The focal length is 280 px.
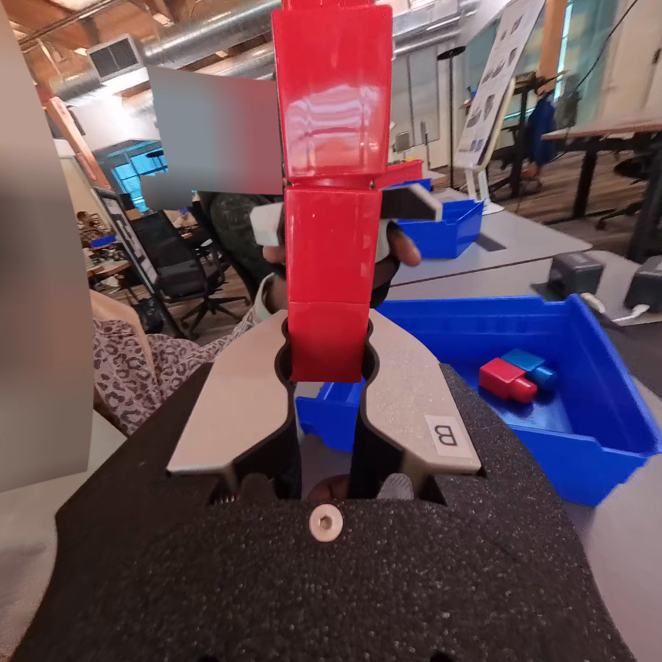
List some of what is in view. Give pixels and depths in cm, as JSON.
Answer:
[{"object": "blue bin", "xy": [609, 376], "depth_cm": 24.2}, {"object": "blue block", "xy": [530, 365], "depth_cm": 34.3}, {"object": "red block", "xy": [501, 381], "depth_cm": 33.7}]

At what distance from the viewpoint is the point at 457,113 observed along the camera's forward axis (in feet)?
16.321

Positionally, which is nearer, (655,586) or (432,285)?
(655,586)

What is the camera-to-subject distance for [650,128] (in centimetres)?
149.4

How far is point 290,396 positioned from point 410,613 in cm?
5.1

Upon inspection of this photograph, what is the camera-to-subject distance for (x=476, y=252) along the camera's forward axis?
2.442ft

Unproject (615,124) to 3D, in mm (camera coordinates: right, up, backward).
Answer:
(1877, 1359, -1832)

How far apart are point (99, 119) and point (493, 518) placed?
692.9 centimetres

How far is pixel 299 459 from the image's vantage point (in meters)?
0.344

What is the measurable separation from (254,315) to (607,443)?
1.162 ft

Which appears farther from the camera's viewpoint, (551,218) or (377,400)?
(551,218)

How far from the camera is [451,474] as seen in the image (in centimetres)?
6.2

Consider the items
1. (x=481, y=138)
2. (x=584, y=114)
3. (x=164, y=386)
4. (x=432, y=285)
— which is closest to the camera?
(x=164, y=386)

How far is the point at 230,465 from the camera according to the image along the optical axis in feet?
0.206

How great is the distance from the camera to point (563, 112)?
4526 mm

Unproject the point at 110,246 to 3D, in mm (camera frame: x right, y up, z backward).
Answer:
(-2281, 872, -2873)

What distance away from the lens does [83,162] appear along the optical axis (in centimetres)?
447.3

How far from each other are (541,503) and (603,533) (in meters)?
0.277
